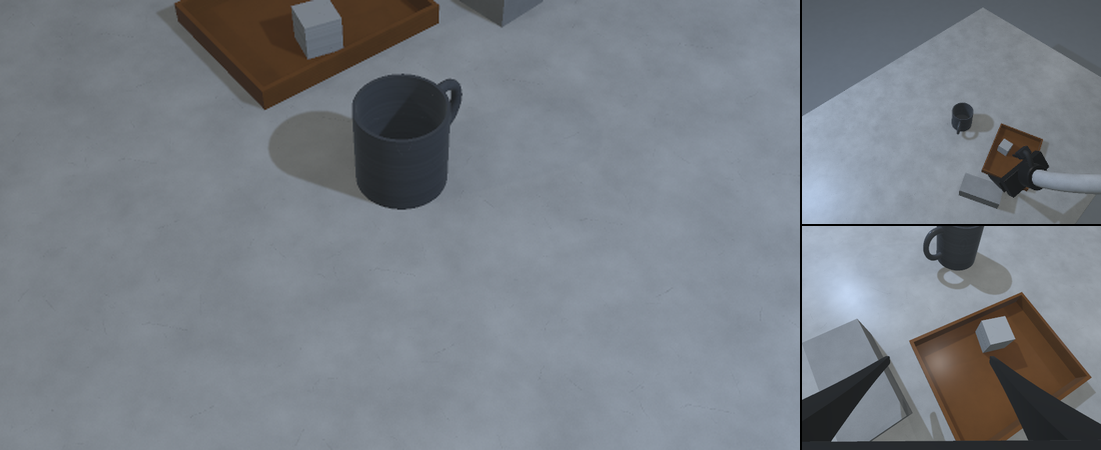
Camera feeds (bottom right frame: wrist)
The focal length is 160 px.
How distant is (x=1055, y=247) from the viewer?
37.2 centimetres

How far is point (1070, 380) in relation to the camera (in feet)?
0.80

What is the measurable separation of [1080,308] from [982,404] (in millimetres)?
273

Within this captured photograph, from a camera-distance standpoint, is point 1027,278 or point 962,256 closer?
point 962,256

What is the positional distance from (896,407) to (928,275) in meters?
0.24

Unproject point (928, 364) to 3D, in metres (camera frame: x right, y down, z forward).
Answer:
(-0.035, 0.039, 0.232)

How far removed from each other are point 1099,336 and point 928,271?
338 millimetres

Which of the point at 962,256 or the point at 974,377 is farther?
the point at 962,256

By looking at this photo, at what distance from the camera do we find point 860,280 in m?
0.28

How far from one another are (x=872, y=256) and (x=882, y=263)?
0.084 feet

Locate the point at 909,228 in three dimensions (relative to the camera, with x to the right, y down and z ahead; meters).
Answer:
(-0.092, -0.242, 0.346)

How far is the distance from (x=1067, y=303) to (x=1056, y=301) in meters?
0.02

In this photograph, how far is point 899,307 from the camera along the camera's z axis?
26.7 centimetres

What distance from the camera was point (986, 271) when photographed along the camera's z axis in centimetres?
31.9

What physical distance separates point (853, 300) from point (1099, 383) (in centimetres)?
42.3

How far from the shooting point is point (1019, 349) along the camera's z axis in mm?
255

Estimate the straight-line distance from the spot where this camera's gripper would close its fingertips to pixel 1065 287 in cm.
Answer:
31.9

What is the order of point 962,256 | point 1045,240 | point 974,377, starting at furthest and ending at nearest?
point 1045,240 > point 962,256 > point 974,377

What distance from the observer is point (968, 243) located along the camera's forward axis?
0.26 metres

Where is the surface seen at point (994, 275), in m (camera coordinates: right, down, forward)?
(0.088, -0.127, 0.318)

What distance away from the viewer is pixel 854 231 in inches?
12.84

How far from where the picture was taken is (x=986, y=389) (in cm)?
22.6

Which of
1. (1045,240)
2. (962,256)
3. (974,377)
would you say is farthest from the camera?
(1045,240)

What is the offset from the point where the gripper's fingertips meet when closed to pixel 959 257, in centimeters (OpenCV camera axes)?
(2.7, -16.9, 11.6)

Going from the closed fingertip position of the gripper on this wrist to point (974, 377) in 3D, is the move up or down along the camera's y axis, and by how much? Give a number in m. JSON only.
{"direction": "down", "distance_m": 0.035}

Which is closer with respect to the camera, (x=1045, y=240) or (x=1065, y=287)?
(x=1065, y=287)
